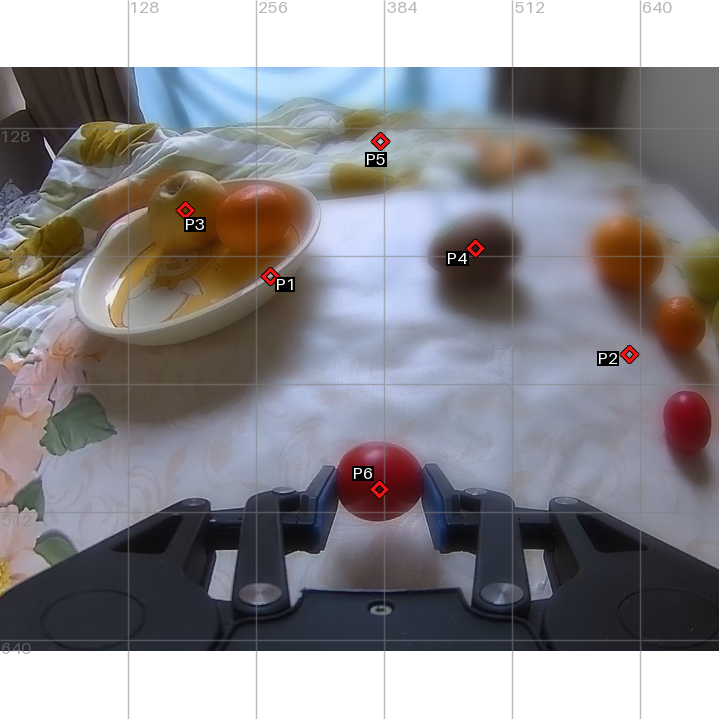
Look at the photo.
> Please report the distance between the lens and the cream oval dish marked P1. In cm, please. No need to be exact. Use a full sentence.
Measured from the camera, the cream oval dish marked P1 is 23 cm away.
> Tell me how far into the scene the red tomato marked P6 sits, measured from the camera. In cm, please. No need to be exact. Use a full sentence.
The depth of the red tomato marked P6 is 13 cm.
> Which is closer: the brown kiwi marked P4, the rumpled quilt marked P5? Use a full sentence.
In this photo, of the brown kiwi marked P4 and the rumpled quilt marked P5, the one closer to the camera is the brown kiwi.
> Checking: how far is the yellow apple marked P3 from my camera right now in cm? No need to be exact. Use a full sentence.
From where the picture was taken, the yellow apple marked P3 is about 28 cm away.
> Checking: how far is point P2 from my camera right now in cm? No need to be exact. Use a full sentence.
The camera sees point P2 at a depth of 21 cm.
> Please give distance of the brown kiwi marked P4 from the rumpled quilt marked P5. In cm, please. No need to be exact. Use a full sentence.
As the crow flies, the brown kiwi marked P4 to the rumpled quilt marked P5 is 84 cm.
